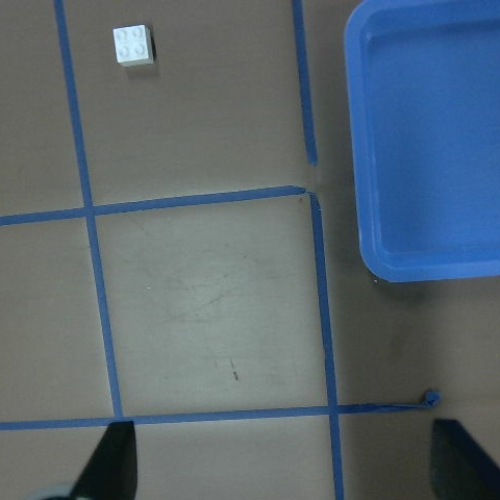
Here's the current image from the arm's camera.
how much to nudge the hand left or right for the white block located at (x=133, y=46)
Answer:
left: 128 mm
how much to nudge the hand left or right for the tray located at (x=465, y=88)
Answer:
right: 195 mm
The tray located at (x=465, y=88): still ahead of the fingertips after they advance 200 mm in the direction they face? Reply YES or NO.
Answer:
YES
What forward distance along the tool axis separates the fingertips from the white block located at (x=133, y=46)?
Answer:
349 mm
